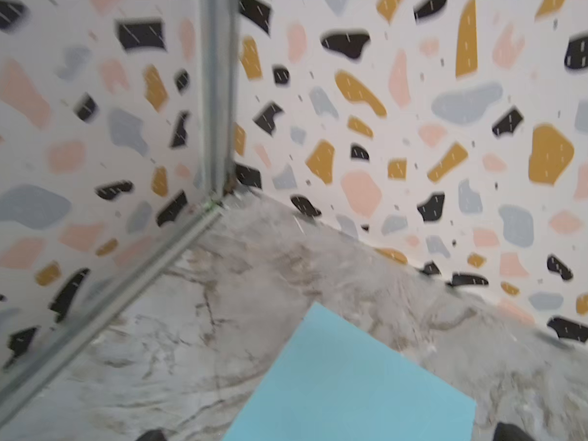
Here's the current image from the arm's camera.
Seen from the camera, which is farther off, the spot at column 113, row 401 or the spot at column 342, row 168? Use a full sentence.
Comparing how far the spot at column 113, row 401 and the spot at column 342, row 168 are from the camera, the farther is the spot at column 342, row 168.
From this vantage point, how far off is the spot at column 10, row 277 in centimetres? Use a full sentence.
The z-distance from the camera to the spot at column 10, row 277 is 29.4 centimeters.
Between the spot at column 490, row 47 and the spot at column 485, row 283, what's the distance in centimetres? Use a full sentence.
The segment joining the spot at column 490, row 47 and the spot at column 485, row 283 has a length of 26.8 centimeters.
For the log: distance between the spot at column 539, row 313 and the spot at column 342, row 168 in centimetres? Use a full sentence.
Measured in 3D, the distance from the spot at column 539, row 313 to the spot at column 342, row 168 is 32.6 centimeters.
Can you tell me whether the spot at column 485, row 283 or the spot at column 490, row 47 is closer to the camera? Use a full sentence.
Of the spot at column 485, row 283 and the spot at column 490, row 47, nearest the camera position is the spot at column 490, row 47.
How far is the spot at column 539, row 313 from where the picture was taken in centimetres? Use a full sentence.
The spot at column 539, row 313 is at a depth of 40.3 centimeters.
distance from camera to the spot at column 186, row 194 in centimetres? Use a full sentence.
The spot at column 186, row 194 lies at roughly 47.7 centimeters from the camera.
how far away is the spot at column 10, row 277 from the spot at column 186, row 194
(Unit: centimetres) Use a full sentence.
The Euclidean distance from the spot at column 186, row 194 to the spot at column 10, row 277 measures 21.5 centimeters.
